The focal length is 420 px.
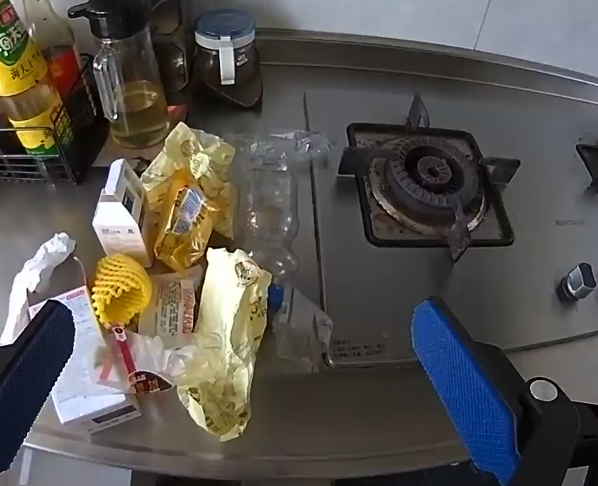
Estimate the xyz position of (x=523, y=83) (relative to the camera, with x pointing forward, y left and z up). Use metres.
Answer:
(0.665, -0.437, 0.281)

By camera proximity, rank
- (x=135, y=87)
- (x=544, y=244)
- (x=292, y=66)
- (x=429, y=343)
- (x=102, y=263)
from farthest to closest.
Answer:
(x=292, y=66) → (x=544, y=244) → (x=135, y=87) → (x=102, y=263) → (x=429, y=343)

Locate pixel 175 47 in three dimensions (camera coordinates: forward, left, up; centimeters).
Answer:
(50.2, 16.3, 26.3)

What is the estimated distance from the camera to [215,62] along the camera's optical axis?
516 millimetres

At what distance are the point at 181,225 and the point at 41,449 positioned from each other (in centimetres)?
24.8

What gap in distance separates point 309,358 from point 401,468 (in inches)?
5.31

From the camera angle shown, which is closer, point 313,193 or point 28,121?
point 28,121

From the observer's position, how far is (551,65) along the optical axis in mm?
657

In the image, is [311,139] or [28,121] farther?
[311,139]

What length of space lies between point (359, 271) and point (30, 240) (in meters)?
0.361

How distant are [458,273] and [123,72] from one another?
0.419 m

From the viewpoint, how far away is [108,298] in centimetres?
30.0

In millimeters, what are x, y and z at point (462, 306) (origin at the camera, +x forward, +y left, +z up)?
(406, -170, -68)

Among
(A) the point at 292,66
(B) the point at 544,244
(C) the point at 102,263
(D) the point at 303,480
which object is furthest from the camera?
(A) the point at 292,66

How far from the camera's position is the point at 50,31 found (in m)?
0.369

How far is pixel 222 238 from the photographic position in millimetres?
414

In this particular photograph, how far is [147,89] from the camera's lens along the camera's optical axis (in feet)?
1.403

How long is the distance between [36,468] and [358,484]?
87.9 centimetres

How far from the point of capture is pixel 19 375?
0.076 m

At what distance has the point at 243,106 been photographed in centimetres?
54.3

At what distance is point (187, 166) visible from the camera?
0.458 metres

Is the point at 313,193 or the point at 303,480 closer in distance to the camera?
the point at 303,480

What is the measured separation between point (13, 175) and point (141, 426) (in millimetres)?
354
